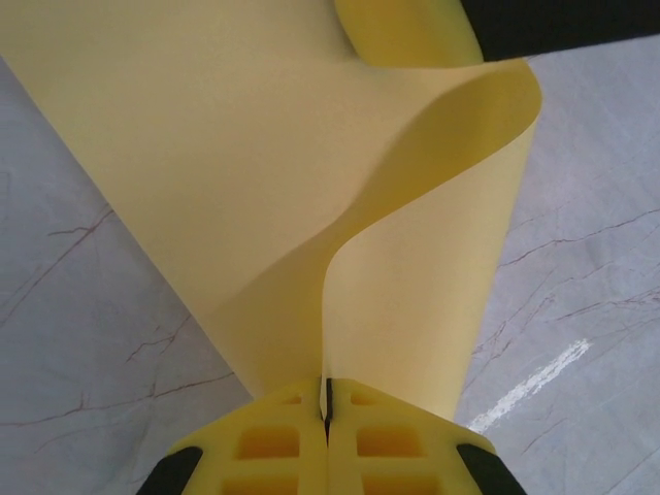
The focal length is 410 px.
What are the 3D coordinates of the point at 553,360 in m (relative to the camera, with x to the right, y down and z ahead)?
(0.070, 0.034, 0.123)

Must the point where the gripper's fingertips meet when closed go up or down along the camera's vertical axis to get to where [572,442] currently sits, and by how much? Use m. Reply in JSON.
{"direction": "down", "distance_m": 0.028}

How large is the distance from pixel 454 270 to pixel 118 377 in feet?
0.277

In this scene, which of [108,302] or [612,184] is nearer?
[108,302]

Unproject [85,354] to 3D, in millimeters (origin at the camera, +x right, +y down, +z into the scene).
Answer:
(-52, 23, 87)

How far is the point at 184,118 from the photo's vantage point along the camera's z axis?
0.275ft

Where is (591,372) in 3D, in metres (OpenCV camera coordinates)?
(0.086, 0.040, 0.128)

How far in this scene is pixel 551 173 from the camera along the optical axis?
113mm

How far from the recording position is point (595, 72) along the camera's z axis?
0.369 feet

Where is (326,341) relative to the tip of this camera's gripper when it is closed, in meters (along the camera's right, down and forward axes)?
(0.000, -0.012, 0.008)

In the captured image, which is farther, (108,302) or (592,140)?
(592,140)

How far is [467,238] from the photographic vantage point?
0.344 feet

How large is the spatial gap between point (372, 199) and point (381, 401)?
0.047 meters

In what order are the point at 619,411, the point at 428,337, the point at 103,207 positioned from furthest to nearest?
the point at 619,411, the point at 428,337, the point at 103,207

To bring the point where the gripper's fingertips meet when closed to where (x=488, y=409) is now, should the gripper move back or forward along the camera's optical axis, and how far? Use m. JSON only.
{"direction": "forward", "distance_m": 0.026}

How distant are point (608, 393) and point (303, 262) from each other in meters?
0.114

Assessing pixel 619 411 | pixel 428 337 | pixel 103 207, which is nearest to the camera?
pixel 103 207

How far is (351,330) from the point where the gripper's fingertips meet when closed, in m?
0.018

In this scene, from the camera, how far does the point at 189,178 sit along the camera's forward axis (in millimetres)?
86

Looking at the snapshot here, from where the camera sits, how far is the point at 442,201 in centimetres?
10.2

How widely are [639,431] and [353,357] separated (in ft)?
0.373

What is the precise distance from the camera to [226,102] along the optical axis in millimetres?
86

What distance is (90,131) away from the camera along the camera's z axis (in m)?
0.080

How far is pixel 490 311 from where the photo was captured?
4.50 inches

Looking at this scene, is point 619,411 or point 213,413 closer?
point 213,413

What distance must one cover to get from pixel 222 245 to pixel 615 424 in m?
0.141

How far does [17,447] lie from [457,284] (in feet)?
0.354
